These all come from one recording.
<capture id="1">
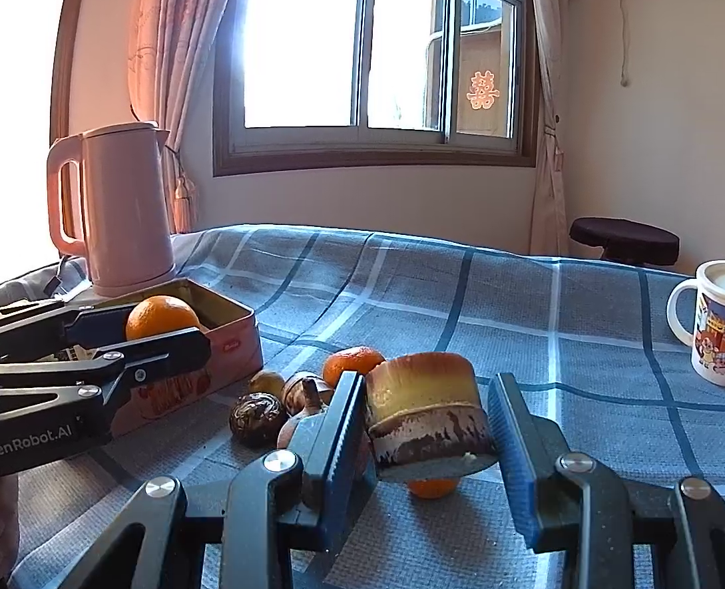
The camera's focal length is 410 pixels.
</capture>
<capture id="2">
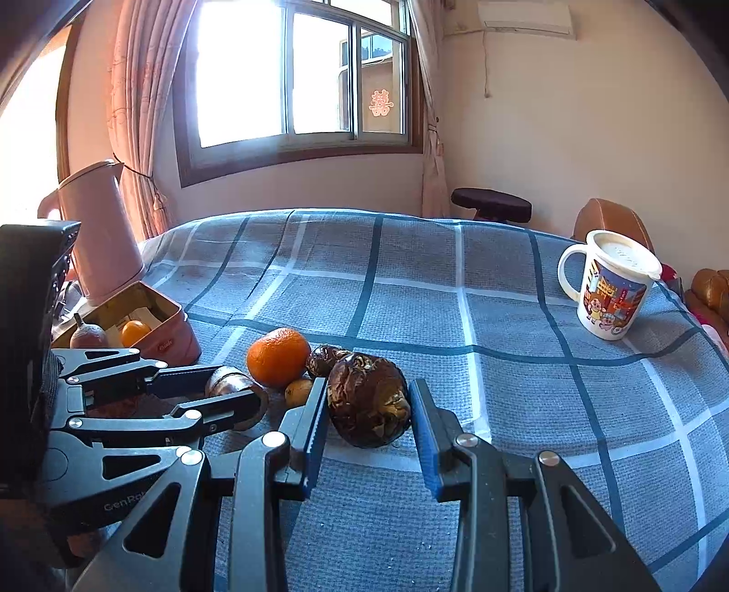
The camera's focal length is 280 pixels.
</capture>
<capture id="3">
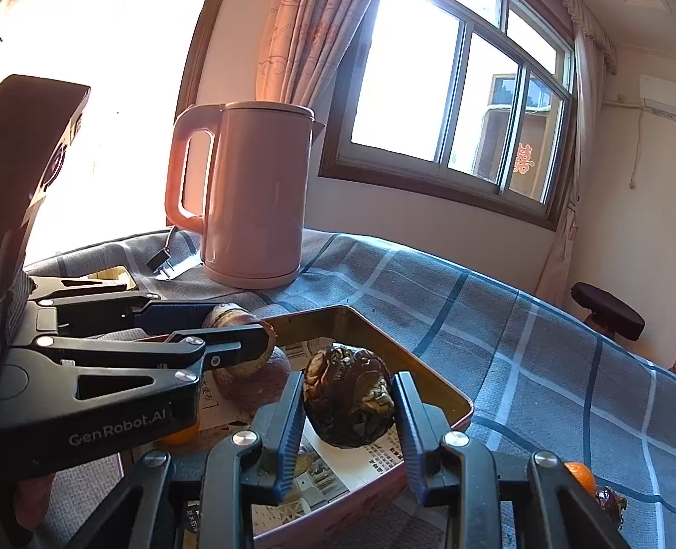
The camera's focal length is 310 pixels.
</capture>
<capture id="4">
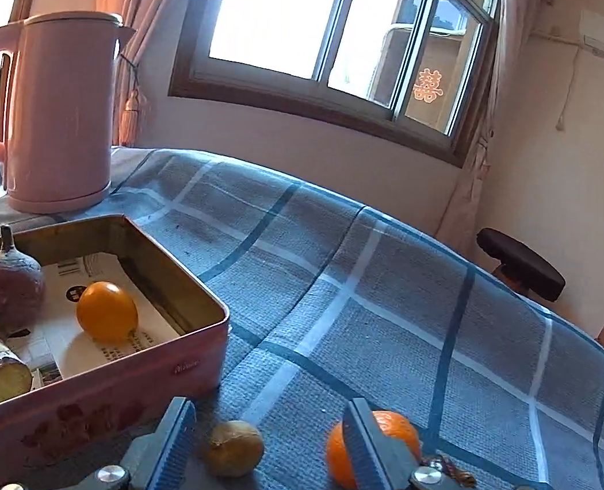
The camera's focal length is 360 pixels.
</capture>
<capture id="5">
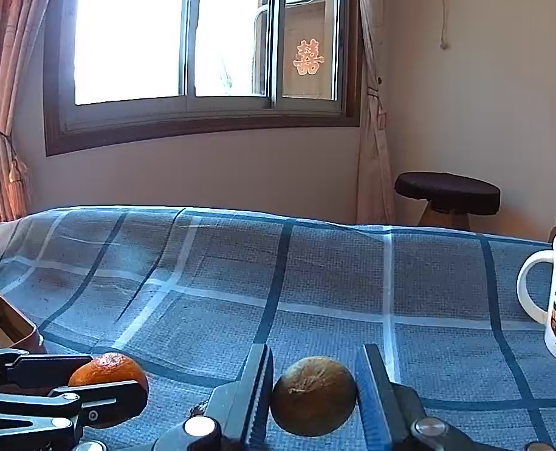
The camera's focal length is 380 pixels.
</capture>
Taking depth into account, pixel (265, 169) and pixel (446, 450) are 1.8 m apart.
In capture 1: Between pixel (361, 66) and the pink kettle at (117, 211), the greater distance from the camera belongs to pixel (361, 66).
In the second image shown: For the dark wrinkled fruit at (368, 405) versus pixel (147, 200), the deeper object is pixel (147, 200).
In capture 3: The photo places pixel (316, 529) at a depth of 0.1 m.
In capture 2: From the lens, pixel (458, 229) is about 0.3 m away.
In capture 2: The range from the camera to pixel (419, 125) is 1.9 m.
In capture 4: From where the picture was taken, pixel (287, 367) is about 0.2 m away.
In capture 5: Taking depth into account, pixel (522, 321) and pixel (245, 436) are 0.3 m apart.
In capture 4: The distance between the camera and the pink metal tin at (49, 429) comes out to 0.1 m.
